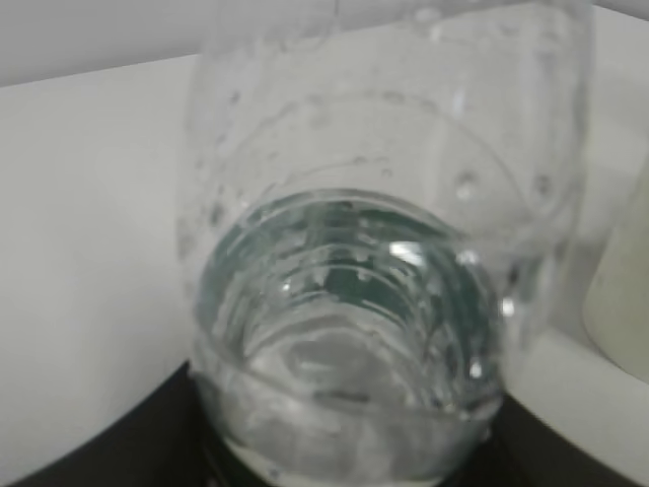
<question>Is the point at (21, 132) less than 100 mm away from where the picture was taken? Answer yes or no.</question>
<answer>no</answer>
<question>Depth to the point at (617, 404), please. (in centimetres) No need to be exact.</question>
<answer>The camera is 19 cm from the point at (617, 404).</answer>
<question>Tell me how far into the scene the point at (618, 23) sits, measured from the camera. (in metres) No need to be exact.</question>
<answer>The camera is 0.53 m from the point at (618, 23).</answer>
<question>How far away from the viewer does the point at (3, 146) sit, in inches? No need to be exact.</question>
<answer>That's 10 in.</answer>
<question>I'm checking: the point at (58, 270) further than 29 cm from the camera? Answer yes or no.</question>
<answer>no</answer>
